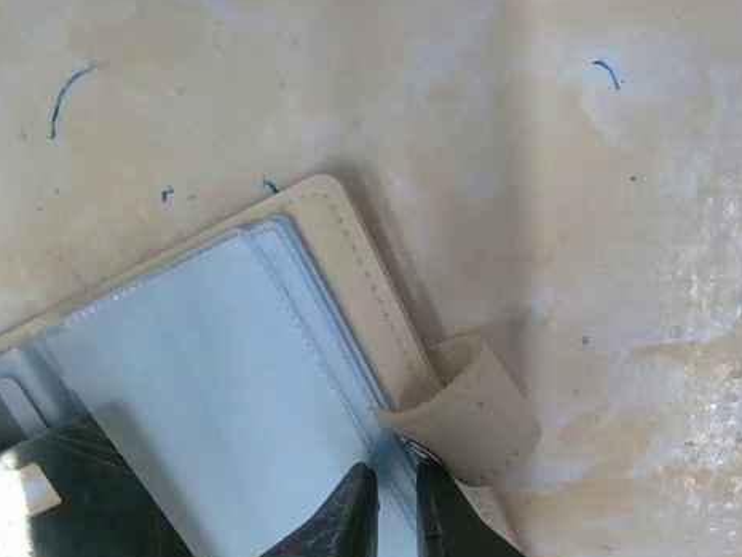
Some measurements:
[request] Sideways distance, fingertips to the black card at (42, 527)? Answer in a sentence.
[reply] Laterally, the black card at (42, 527) lies away from the gripper tips by 0.085 metres to the left.
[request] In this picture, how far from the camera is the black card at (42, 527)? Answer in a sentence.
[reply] The distance from the camera to the black card at (42, 527) comes out to 0.162 metres.
